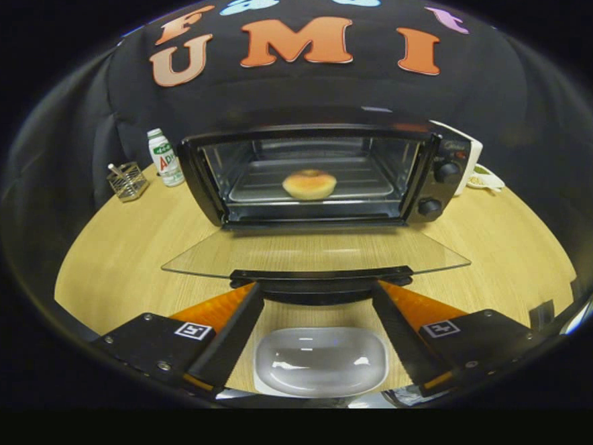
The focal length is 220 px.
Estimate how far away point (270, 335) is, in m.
0.202
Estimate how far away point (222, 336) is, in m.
0.079
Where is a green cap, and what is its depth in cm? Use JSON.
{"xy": [155, 133], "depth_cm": 38.9}
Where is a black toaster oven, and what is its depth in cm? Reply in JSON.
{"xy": [312, 135], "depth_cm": 22.5}
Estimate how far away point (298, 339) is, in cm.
19.9
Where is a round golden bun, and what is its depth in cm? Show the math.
Pixel: (309, 184)
Edges: (282, 185), (335, 185)
Span in the image = 335 - 282 = 53 px
Actual span: about 7.2 cm
Depth = focal length * actual span / span in the image = 220 * 7.2 / 53 = 29.9 cm
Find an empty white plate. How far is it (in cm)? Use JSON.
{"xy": [320, 361], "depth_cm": 17.6}
